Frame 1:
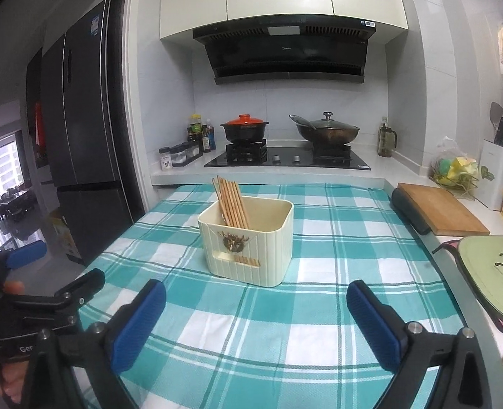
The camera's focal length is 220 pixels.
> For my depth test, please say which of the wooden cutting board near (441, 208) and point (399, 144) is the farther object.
point (399, 144)
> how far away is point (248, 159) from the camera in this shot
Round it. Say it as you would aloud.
one hundred three centimetres
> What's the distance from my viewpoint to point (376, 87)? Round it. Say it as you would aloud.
one hundred four centimetres
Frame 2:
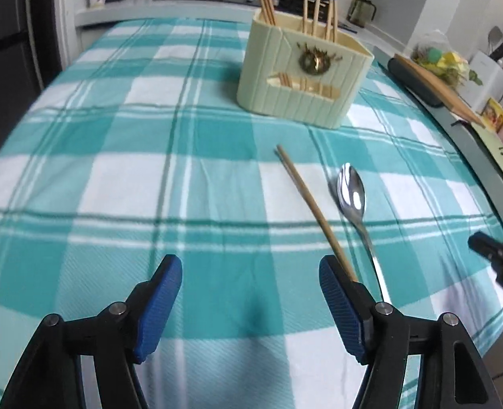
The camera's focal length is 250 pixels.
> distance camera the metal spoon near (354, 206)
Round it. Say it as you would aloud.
twenty-three centimetres
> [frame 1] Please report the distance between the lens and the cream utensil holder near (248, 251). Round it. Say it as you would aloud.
thirty-six centimetres
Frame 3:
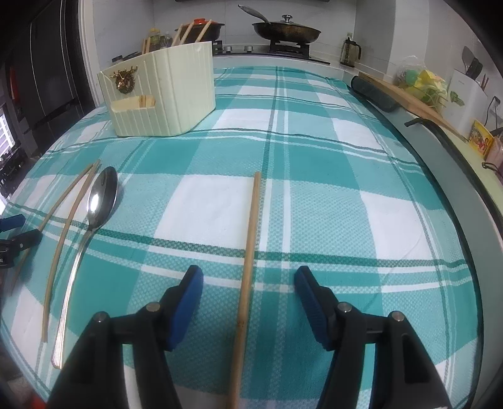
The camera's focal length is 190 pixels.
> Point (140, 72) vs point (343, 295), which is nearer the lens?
point (343, 295)
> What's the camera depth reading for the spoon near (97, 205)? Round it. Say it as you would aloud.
fourteen centimetres
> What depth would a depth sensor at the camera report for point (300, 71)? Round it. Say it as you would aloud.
fifty-one centimetres
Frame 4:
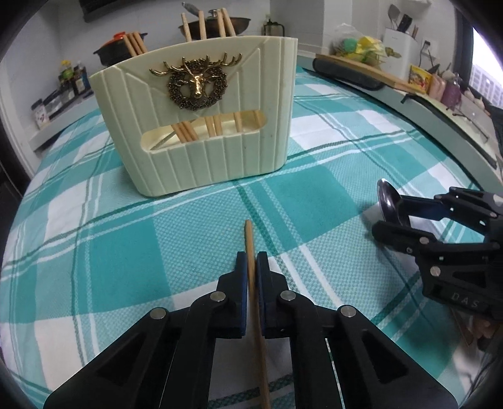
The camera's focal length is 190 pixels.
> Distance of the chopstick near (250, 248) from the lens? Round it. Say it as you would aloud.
thirteen centimetres
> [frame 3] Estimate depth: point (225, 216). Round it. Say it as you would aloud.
fifteen centimetres
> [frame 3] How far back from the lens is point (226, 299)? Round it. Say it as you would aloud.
eleven centimetres
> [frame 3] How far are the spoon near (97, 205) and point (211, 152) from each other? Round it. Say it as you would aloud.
thirteen centimetres
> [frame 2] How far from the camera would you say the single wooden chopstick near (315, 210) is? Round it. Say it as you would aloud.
twenty-three centimetres
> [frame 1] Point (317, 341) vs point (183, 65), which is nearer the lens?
point (317, 341)
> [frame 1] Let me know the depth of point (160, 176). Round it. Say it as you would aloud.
ninety-four centimetres
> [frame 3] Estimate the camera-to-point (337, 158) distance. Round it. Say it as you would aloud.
twenty centimetres
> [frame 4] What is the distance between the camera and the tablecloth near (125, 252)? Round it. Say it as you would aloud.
thirteen centimetres
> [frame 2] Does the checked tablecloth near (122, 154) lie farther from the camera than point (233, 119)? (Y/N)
N
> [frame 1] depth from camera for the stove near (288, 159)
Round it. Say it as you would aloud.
one hundred one centimetres
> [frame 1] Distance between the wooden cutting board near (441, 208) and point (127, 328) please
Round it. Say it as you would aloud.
sixty-nine centimetres
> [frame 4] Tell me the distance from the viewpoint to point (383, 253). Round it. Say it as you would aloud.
twelve centimetres
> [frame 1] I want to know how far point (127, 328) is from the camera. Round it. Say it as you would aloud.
seven centimetres
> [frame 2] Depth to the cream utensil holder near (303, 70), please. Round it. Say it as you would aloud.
twenty-six centimetres
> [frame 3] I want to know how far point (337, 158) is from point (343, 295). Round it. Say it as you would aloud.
fifteen centimetres
